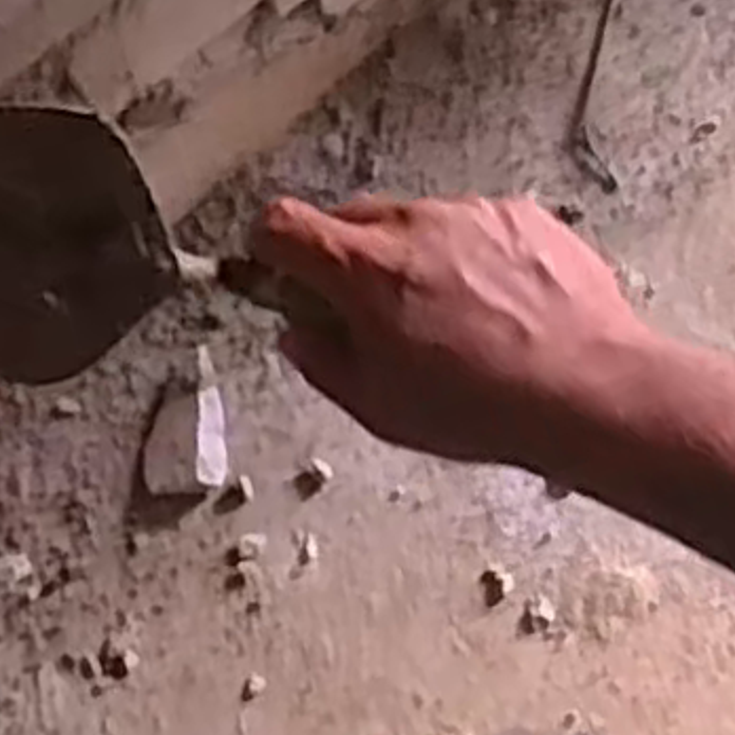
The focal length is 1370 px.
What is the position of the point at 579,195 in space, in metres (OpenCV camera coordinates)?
(0.223, -0.181, 1.420)

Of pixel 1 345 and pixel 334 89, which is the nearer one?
pixel 1 345

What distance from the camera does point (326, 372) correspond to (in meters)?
0.472

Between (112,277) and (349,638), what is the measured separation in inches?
36.05

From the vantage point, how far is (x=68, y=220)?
454mm

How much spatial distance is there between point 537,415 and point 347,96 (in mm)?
1085

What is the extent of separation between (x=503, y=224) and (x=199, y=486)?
94.8 cm

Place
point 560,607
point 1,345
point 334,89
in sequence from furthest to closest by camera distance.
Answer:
point 334,89
point 560,607
point 1,345

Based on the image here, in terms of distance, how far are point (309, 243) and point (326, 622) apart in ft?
3.028

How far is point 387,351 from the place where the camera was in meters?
0.444

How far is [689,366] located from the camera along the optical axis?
0.413 m

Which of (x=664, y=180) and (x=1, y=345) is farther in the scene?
(x=664, y=180)

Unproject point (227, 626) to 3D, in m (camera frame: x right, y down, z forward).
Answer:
(-0.133, 0.243, 1.336)

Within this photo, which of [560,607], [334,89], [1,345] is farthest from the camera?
[334,89]

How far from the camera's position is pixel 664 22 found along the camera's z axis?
145.6cm

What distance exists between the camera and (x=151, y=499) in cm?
136.2

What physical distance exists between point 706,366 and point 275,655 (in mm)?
970

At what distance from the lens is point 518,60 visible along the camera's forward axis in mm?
1458

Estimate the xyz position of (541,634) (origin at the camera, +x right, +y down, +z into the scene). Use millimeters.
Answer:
(164, 248, 1309)

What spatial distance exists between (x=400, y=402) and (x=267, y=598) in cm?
91.8

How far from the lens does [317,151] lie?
1447mm

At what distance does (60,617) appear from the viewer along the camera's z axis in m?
1.345
